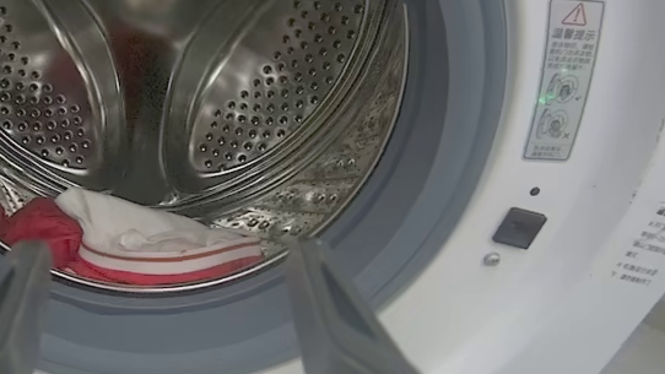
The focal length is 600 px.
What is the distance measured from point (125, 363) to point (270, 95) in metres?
0.43

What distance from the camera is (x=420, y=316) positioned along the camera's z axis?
393mm

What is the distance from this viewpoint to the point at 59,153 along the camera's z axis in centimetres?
68.0

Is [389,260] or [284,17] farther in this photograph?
[284,17]

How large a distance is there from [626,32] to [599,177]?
76 mm

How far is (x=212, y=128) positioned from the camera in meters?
0.72

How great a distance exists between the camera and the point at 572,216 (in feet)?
1.23

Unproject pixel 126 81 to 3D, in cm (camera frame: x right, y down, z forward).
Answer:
(-22.6, -11.9, 65.2)

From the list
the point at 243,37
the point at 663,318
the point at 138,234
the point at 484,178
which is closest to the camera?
the point at 484,178

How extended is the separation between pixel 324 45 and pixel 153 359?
0.46 metres

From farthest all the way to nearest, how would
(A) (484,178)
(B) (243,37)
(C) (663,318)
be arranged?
(C) (663,318), (B) (243,37), (A) (484,178)

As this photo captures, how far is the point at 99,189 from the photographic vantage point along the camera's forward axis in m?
0.71

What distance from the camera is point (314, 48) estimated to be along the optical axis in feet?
2.34

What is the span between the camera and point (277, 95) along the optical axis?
28.51 inches

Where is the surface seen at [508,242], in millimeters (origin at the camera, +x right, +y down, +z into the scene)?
(97, 32, 378)

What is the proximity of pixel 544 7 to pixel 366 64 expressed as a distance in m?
0.43

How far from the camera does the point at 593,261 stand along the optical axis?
0.37 m

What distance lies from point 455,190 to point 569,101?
6.9cm

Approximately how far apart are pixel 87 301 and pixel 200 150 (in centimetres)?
35.4

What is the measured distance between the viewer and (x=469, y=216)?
36.5 centimetres

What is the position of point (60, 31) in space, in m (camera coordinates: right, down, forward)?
(-0.285, -0.169, 0.609)

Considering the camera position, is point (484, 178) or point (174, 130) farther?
point (174, 130)

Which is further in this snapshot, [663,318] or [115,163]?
[663,318]
